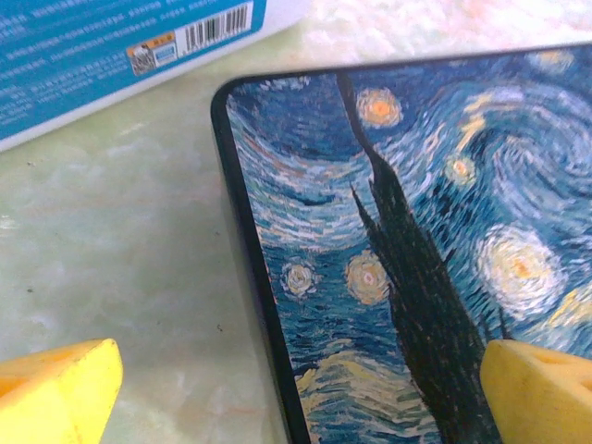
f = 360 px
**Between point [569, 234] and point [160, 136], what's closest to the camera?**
Point [569, 234].

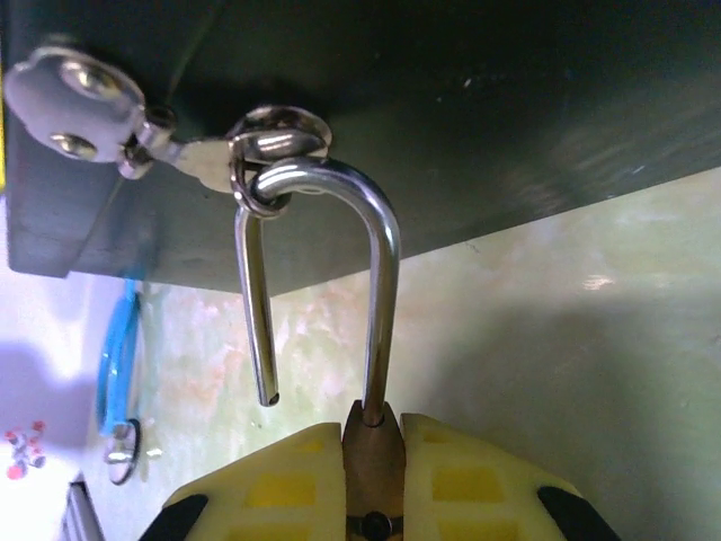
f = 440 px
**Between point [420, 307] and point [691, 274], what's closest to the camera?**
Point [691, 274].

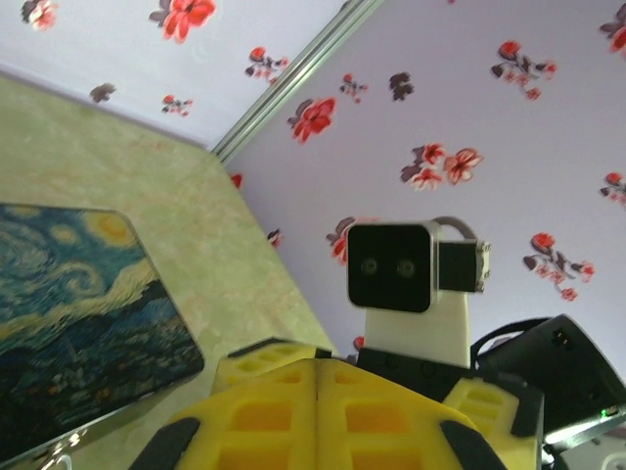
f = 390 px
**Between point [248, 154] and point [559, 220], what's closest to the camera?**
Point [559, 220].

